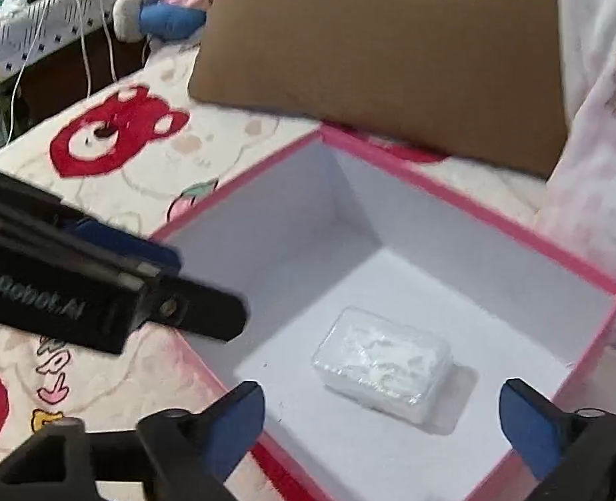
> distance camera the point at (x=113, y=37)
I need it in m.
1.180 meters
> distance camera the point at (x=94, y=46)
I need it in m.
1.175 meters
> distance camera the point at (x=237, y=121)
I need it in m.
0.677 meters
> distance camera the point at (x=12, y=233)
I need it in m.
0.105 meters
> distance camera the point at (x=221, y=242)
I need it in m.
0.412 meters
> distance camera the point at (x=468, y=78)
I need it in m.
0.450 meters
